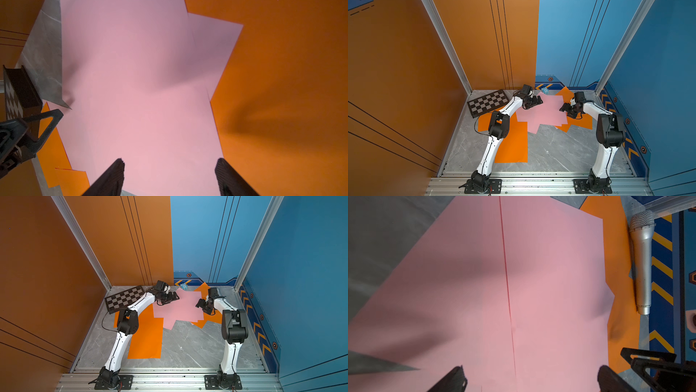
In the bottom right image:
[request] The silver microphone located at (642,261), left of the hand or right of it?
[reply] right
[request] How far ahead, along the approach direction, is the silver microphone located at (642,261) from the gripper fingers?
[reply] about 26.1 cm
